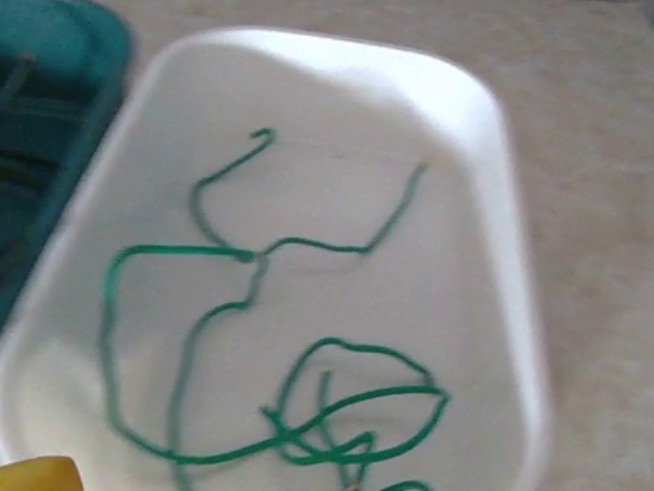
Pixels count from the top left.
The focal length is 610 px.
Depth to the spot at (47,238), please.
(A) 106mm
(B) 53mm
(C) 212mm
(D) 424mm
(C) 212mm
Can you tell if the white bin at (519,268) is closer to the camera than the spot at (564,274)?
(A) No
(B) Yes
(B) Yes
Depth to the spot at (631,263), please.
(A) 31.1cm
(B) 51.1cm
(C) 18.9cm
(A) 31.1cm
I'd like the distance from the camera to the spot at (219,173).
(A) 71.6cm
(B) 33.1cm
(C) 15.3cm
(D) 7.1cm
(B) 33.1cm
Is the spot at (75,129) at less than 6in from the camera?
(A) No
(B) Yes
(A) No
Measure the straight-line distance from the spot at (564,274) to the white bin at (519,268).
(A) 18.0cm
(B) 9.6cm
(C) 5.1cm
(B) 9.6cm
